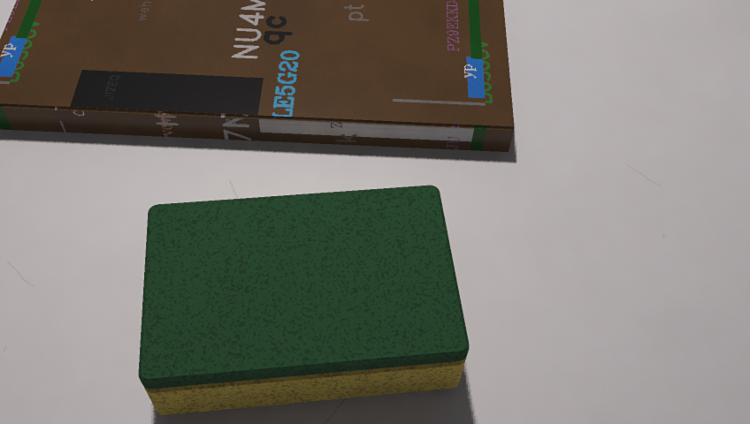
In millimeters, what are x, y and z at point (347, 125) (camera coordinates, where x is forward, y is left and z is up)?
(301, 10, 32)

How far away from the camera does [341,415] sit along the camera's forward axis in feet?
0.82

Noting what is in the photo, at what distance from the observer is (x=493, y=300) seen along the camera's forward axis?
27.3 cm

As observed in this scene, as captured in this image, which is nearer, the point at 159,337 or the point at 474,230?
the point at 159,337

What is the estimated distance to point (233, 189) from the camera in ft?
0.97

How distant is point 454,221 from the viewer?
0.29 meters

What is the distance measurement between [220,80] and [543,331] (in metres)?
0.15

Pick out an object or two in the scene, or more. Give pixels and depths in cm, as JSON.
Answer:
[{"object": "sponge", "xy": [299, 299], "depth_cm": 24.0}]

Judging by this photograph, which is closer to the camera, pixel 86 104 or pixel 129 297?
pixel 129 297

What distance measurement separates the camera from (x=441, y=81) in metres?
0.31

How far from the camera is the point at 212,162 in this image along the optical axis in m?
0.30

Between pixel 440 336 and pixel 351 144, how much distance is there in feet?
0.33

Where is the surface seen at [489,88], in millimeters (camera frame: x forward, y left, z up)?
(310, -44, 48)

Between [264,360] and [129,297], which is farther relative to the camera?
[129,297]

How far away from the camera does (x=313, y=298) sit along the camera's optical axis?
0.789ft

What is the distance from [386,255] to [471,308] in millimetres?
41

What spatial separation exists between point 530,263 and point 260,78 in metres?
0.12

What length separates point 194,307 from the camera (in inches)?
9.35
